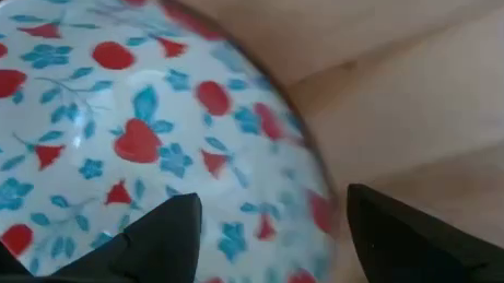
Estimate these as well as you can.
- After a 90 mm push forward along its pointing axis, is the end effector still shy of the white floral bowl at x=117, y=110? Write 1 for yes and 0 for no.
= 0
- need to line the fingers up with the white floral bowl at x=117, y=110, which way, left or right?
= left
